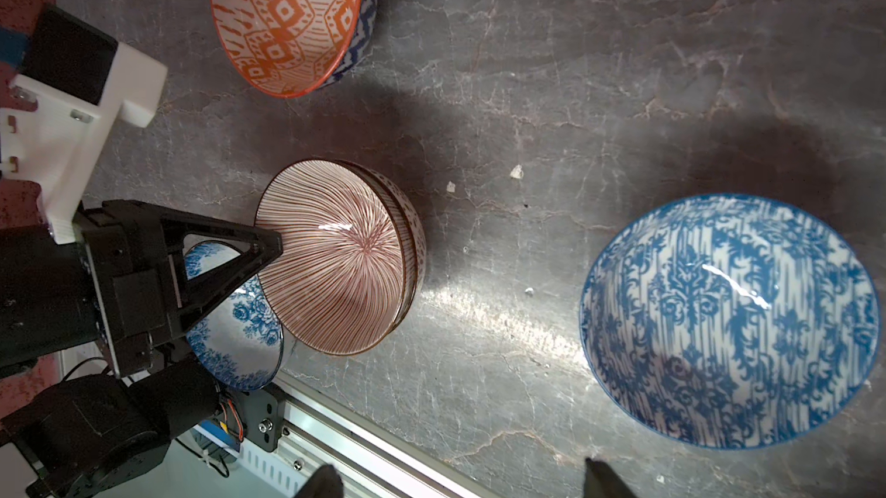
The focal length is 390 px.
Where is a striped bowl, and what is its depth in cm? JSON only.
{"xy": [341, 286], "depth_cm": 28.3}
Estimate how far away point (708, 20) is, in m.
0.204
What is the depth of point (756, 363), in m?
0.211
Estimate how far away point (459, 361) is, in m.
0.307
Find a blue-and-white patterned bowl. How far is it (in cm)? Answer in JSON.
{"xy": [730, 315], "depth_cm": 22.0}
